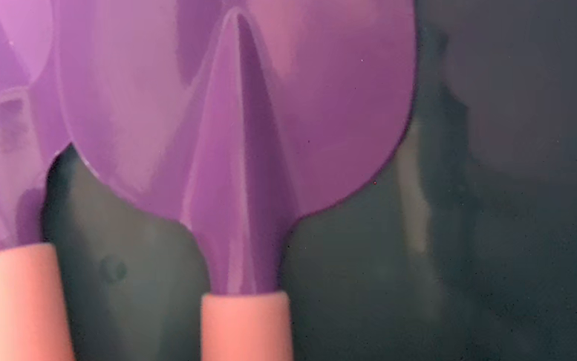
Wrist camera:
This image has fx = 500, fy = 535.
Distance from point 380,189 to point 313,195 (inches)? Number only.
0.5
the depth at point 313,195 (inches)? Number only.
4.1
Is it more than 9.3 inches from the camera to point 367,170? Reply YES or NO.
NO
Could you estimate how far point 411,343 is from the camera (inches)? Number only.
4.2
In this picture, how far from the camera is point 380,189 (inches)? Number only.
4.2
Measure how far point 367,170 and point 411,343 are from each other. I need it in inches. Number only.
1.3
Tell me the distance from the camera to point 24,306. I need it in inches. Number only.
3.8
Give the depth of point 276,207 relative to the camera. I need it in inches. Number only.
3.9
